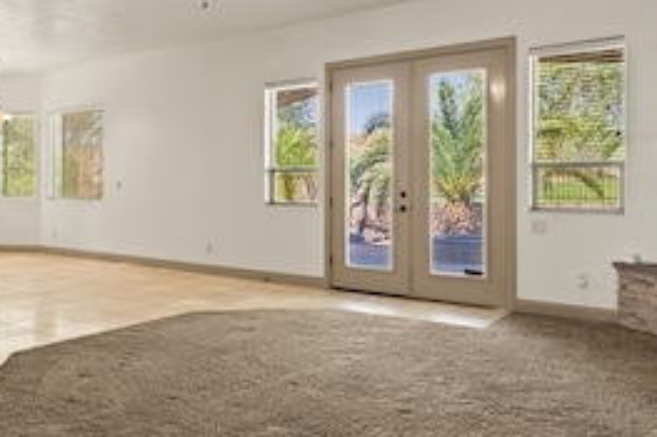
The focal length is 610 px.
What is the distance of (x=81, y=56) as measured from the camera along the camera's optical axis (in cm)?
849

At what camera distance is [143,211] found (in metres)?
8.68

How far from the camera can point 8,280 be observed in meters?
7.12

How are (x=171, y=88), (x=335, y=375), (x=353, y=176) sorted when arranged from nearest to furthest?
(x=335, y=375) < (x=353, y=176) < (x=171, y=88)

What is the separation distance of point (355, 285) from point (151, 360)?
335 cm

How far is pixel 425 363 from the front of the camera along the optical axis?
14.2 feet

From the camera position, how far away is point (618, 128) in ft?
18.6

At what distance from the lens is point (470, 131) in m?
6.31

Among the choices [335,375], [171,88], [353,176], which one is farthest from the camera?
[171,88]

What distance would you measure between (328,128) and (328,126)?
29 mm

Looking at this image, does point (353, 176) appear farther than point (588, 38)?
Yes

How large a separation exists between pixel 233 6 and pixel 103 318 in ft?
11.4

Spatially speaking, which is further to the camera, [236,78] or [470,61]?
[236,78]

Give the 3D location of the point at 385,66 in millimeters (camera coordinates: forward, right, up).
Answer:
(6719, 563, 1692)

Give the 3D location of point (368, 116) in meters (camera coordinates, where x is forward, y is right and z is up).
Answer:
(6.87, 0.38, 1.17)

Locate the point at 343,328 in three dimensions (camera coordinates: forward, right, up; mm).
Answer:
(5214, 66, -879)

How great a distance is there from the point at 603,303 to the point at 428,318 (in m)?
1.49

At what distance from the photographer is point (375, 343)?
4784 millimetres

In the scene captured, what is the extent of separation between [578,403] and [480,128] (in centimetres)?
322

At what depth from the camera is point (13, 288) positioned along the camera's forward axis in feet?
21.7

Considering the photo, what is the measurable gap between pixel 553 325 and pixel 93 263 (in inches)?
250

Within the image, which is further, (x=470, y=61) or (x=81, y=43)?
(x=81, y=43)

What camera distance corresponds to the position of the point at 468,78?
20.7 feet
